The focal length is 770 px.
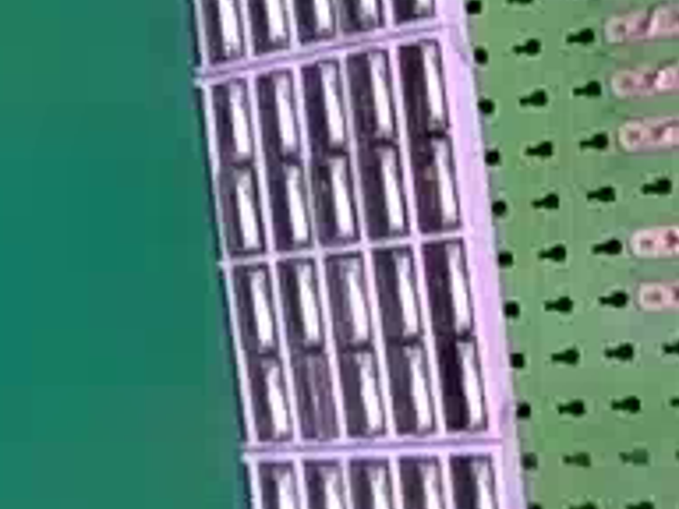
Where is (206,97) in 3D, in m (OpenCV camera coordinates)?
(-0.117, -0.139, 0.671)

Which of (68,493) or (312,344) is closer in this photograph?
(68,493)

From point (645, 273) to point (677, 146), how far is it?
120 millimetres

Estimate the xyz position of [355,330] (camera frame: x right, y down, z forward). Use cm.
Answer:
(1.3, 6.3, 63.7)

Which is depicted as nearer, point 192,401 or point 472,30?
point 192,401

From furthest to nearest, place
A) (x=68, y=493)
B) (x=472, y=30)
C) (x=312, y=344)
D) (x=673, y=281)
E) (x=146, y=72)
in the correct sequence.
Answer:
(x=472, y=30) → (x=673, y=281) → (x=312, y=344) → (x=146, y=72) → (x=68, y=493)

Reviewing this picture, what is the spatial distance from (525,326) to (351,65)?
0.30 meters

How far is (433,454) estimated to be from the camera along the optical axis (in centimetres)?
61.8

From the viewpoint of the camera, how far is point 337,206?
24.86 inches

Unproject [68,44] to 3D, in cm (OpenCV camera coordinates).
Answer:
(-18.0, -14.0, 50.5)

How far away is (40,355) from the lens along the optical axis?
0.45 metres

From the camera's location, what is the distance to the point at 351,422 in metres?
0.64

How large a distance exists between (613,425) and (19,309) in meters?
0.54

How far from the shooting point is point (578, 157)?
2.373 ft

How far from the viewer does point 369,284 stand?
62.6 cm

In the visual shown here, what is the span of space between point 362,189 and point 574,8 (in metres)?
0.29

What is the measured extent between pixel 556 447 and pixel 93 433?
0.45m

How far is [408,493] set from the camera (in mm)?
632

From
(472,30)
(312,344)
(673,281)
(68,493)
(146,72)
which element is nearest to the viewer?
(68,493)

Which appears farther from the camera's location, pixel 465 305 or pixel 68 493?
pixel 465 305

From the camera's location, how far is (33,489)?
43.2 cm

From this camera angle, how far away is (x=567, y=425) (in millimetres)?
734

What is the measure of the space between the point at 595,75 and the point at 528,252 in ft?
0.58
